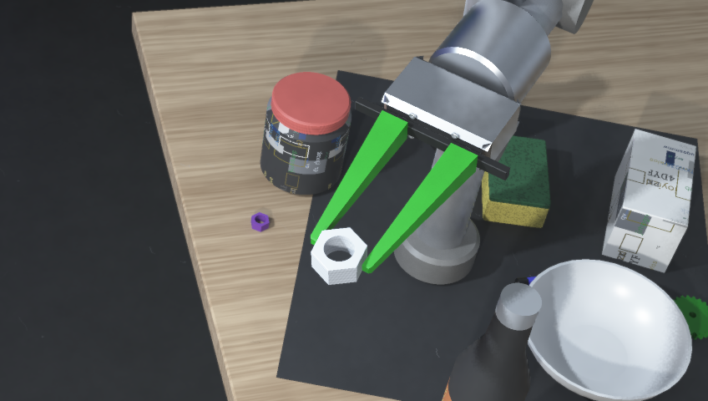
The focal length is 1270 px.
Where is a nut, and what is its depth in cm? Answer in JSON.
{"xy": [339, 269], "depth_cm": 81.5}
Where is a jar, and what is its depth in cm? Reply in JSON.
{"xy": [305, 133], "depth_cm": 119.6}
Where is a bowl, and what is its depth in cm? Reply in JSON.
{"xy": [608, 332], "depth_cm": 119.2}
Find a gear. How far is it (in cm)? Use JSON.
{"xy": [694, 315], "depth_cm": 122.2}
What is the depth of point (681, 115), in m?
1.429
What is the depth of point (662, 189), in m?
1.238
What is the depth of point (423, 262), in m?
1.184
